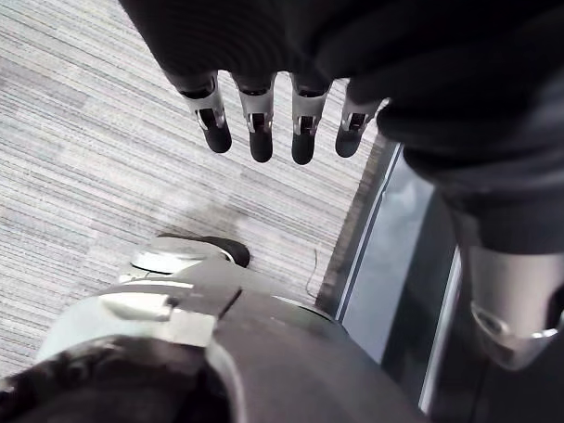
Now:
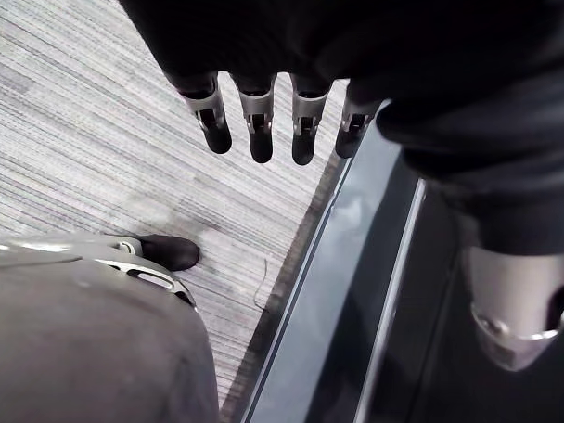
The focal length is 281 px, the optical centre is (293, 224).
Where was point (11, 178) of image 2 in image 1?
[80, 189]
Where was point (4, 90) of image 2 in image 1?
[63, 107]
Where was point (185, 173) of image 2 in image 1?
[232, 170]
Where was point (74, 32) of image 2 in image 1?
[118, 42]
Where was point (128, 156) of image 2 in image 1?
[179, 158]
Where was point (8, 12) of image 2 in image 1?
[57, 31]
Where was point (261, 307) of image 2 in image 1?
[313, 296]
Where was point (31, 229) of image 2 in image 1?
[101, 234]
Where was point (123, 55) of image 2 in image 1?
hidden
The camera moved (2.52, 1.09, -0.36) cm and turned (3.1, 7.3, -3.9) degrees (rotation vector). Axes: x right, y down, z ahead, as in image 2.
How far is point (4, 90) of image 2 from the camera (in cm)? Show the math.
Match in image 1: (63, 107)
Lens distortion: too large to triangulate
Depth: about 46.2 cm
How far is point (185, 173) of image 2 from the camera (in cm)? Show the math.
Match in image 1: (232, 170)
Lens distortion: small
Without the rotation = (232, 170) rotated by (-3.1, -7.3, 3.9) degrees = (197, 179)
Parallax in x = 197 - 185 = 12 px
Pixels from centre = 197 - 293 = -96 px
Depth = (focal length * move right - pixels from centre * move ahead) / parallax = (281 * 2.52 - (-96) * (-0.36)) / 12 = (708.12 - 34.56) / 12 = 673.56 / 12 = 56.1 cm
